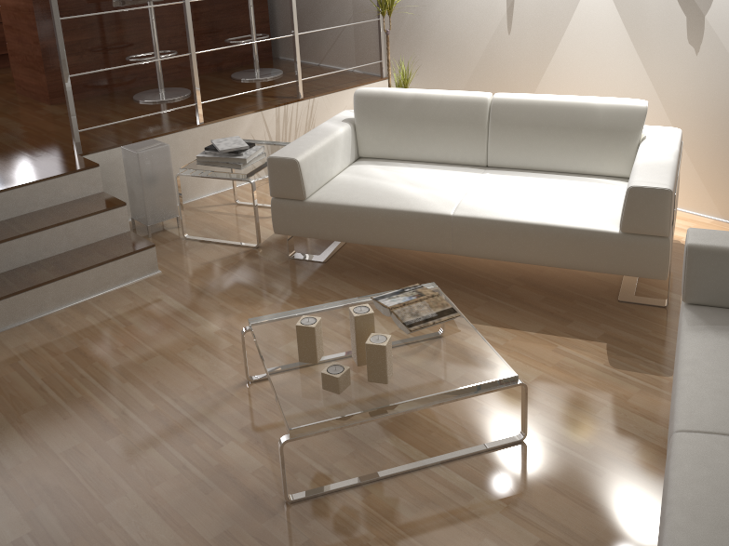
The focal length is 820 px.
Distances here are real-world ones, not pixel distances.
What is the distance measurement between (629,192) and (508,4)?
2.03 m

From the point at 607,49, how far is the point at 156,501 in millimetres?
3232

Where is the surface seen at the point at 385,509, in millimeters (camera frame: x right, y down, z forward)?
(63, 675, 2483)

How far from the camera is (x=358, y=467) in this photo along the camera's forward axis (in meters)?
2.65

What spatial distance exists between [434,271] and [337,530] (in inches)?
65.6

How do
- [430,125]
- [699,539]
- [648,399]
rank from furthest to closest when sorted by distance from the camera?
1. [430,125]
2. [648,399]
3. [699,539]

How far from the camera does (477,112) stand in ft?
12.8

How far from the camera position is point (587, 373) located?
120 inches

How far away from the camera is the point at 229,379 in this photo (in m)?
3.14

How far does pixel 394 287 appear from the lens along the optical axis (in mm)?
3731

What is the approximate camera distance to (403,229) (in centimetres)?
359

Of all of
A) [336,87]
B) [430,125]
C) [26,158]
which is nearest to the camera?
[430,125]

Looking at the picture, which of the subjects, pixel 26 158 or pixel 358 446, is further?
pixel 26 158

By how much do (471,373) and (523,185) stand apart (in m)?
1.33

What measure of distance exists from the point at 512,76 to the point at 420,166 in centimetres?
126

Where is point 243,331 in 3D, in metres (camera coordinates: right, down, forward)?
(-0.44, 0.21, 3.02)

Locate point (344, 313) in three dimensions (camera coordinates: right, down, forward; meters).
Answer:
(-0.07, 0.14, 3.02)

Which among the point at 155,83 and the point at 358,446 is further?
the point at 155,83

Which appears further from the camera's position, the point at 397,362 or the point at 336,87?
the point at 336,87

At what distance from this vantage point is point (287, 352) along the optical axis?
280 centimetres

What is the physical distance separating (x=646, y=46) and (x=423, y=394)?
2589mm

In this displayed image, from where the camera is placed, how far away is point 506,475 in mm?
2578

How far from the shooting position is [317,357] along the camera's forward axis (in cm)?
272
